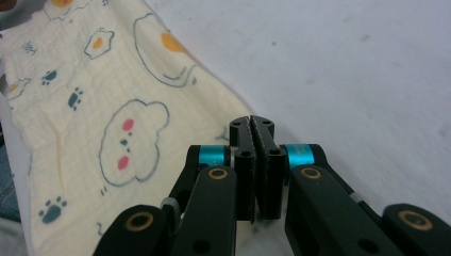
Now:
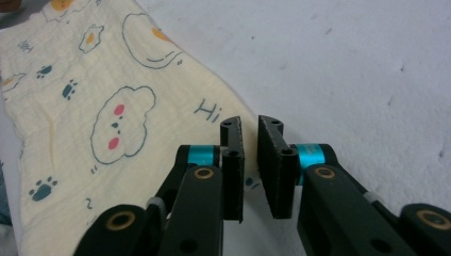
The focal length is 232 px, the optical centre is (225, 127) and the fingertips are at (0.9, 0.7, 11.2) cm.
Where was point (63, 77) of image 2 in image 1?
[68, 84]
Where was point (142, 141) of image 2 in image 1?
[154, 163]
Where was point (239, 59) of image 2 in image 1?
[259, 70]
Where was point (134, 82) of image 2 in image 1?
[146, 96]
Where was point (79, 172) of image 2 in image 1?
[88, 193]
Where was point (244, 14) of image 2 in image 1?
[263, 14]
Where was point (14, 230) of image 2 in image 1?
[27, 252]
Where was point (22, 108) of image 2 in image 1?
[29, 118]
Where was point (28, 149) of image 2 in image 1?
[36, 165]
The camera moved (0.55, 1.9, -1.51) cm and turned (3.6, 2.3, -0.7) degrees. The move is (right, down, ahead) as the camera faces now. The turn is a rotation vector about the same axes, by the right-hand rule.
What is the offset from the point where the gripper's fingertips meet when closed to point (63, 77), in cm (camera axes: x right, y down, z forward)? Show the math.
Same point in image 1: (68, 84)
Lens distortion: small
Without the rotation = (68, 84) rotated by (-3.6, -2.3, 0.7) degrees = (56, 96)
Disparity in y = 96 - 77 = 19 px
Pixels from centre = 96 - 127 = -31 px
Depth = (focal length · move down - pixels from centre · move ahead) / disparity = (232 · 1.9 - (-31) · (-1.51)) / 19 = (440.8 - 46.81) / 19 = 393.99 / 19 = 20.7 cm
Right of the camera ≈ -14.6 cm
Down from the camera ≈ -4.5 cm
From the fingertips = (right, down, depth) - fingertips = (-14.6, -4.5, 20.7) - (0.9, 0.7, 11.2) = (-15.5, -5.2, 9.5) cm
Between the fingers? no
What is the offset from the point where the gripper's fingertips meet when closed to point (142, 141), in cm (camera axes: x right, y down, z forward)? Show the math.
Same point in image 1: (154, 163)
Lens distortion: small
Without the rotation = (154, 163) rotated by (-3.6, -2.3, 0.7) degrees = (142, 178)
Disparity in y = 178 - 141 = 37 px
Pixels from centre = 178 - 127 = 51 px
Depth = (focal length · move down - pixels from centre · move ahead) / disparity = (232 · 1.9 - 51 · (-1.51)) / 37 = (440.8 - (-77.01)) / 37 = 517.81 / 37 = 14.0 cm
Right of the camera = (x - centre x) · depth / focal length = (142 - 225) · 14.0 / 232 = -5.0 cm
Down from the camera = (y - centre y) · depth / focal length = (141 - 127) · 14.0 / 232 = 0.8 cm
From the fingertips = (right, down, depth) - fingertips = (-5.0, 0.8, 14.0) - (0.9, 0.7, 11.2) = (-5.9, 0.1, 2.8) cm
Between the fingers? no
